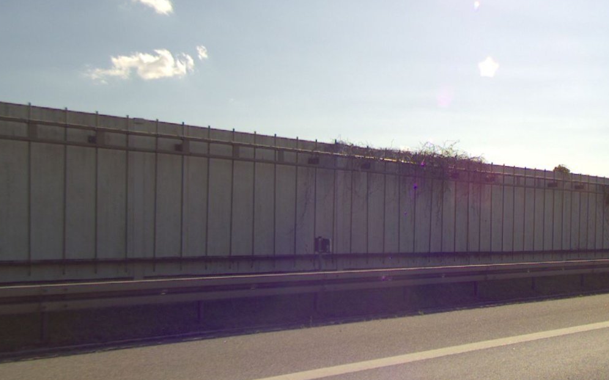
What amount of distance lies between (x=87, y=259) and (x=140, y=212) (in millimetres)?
1070

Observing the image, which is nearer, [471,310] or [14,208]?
[14,208]

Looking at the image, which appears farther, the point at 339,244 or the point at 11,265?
the point at 339,244

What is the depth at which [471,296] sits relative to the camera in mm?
11995

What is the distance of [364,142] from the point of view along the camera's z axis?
12603mm

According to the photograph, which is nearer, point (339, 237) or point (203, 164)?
point (203, 164)

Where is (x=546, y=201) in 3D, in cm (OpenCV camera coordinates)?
(672, 27, 1615)

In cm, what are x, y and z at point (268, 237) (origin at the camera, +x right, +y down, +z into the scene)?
(-65, 86, 1160)

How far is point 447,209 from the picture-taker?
14.2 meters

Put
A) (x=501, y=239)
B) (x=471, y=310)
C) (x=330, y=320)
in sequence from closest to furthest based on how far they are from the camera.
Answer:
(x=330, y=320), (x=471, y=310), (x=501, y=239)

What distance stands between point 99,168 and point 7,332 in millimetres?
2928

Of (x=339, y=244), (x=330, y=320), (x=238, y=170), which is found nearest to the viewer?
(x=330, y=320)

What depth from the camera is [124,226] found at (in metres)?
10.2

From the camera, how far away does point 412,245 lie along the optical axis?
13459mm

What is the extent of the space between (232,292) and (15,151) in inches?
146

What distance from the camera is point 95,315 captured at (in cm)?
922

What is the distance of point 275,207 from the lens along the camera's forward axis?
11694 millimetres

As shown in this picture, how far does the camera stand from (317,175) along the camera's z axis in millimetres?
12305

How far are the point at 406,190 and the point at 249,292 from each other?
5606mm

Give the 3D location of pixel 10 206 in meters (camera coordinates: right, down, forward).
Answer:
(-4.16, 0.25, 9.43)

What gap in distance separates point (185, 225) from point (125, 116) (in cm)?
194

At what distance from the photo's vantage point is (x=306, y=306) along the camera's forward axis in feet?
33.3

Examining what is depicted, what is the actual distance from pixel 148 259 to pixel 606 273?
528 inches
